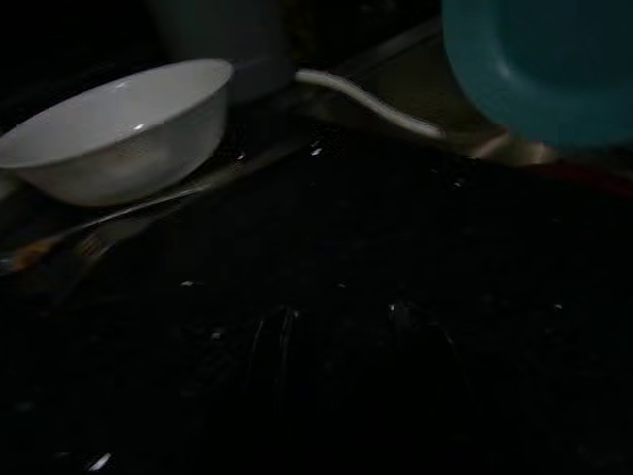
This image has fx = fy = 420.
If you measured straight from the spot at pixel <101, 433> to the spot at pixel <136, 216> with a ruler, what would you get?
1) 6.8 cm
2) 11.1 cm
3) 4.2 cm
2
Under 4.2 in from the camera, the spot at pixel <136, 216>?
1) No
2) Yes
1
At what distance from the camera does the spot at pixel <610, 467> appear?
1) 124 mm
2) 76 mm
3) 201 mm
2
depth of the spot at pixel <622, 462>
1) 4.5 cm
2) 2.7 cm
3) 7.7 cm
3
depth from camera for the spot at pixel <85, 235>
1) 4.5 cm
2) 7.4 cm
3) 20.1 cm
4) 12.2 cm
3
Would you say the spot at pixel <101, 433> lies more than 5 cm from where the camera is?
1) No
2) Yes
2
